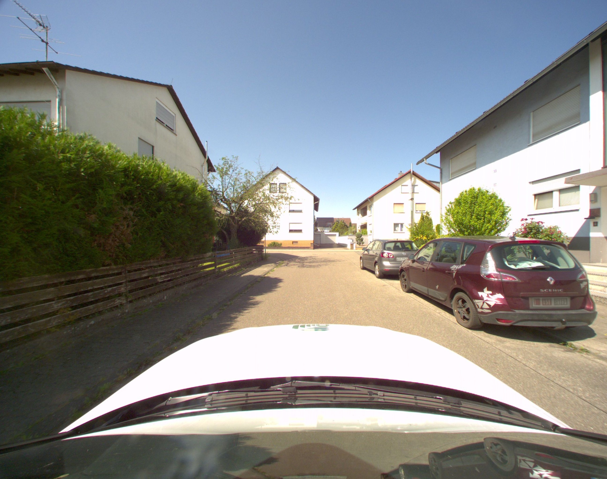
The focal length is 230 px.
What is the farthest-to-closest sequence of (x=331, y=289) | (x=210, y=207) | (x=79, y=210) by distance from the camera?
(x=210, y=207) > (x=331, y=289) > (x=79, y=210)

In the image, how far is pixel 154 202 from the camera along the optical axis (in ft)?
16.3

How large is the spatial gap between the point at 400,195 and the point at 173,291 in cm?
3128

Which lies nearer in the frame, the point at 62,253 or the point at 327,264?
the point at 62,253

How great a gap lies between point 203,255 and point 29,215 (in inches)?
199

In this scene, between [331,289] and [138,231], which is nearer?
[138,231]

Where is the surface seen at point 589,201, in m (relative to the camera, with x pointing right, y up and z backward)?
(8.48, 1.10, -6.84)

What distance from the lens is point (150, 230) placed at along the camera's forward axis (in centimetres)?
501

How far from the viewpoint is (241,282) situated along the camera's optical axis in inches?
322

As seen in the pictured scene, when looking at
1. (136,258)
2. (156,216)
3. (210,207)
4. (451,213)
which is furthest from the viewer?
(451,213)

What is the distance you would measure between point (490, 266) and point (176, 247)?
683 cm

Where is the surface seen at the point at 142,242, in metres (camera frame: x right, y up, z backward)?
(-3.54, -0.09, -4.86)

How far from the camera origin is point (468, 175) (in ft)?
42.5

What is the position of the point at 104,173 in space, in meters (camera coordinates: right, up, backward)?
(-3.40, 1.06, -3.79)

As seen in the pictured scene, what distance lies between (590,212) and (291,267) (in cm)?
1118

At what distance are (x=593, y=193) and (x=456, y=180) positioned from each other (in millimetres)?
7543

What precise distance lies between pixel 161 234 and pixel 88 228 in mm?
1650

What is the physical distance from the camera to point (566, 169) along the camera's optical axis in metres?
7.89

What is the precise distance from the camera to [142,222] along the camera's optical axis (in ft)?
16.0

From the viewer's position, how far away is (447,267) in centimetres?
450

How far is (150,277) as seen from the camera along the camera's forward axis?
18.8 ft

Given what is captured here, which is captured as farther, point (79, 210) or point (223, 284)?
point (223, 284)

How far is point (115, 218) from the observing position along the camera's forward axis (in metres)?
4.01
